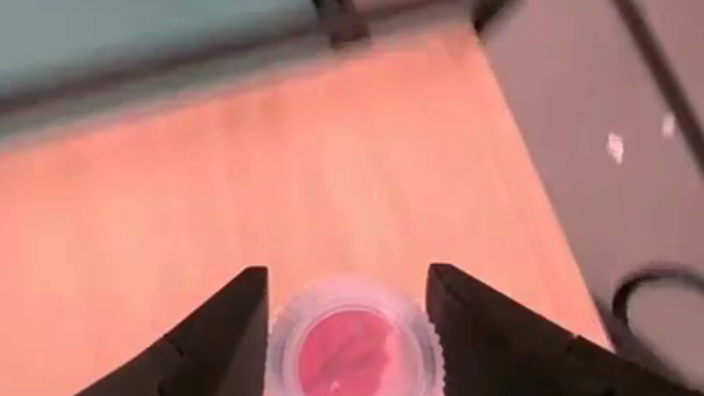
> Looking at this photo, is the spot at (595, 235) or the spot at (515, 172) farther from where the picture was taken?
spot at (595, 235)
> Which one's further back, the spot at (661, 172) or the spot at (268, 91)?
spot at (661, 172)
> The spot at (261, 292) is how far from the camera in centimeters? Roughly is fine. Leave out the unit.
9
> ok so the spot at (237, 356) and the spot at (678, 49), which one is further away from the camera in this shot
spot at (678, 49)
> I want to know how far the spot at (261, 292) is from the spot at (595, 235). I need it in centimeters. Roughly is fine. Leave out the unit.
139
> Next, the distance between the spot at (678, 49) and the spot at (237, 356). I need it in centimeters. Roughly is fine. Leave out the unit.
177
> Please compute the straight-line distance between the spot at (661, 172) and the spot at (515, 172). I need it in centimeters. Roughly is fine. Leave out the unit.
141
